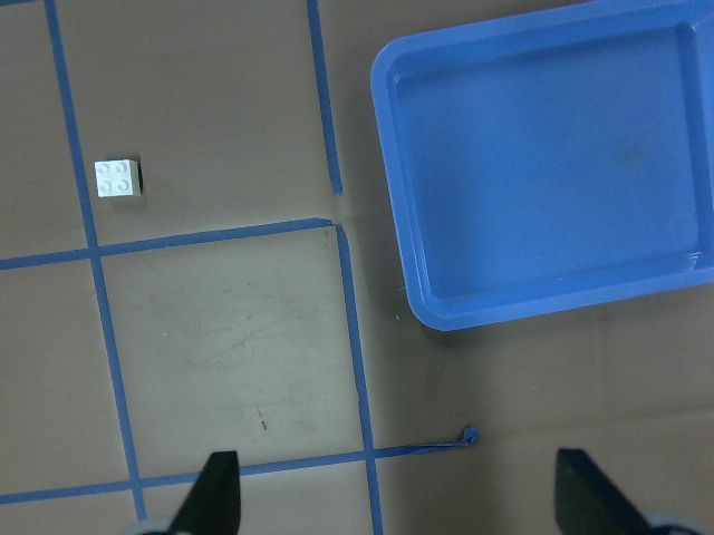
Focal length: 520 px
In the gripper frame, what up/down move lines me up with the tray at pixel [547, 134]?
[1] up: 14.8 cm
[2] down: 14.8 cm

[1] up: 14.8 cm

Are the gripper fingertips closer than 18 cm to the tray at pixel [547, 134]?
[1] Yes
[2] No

[2] No

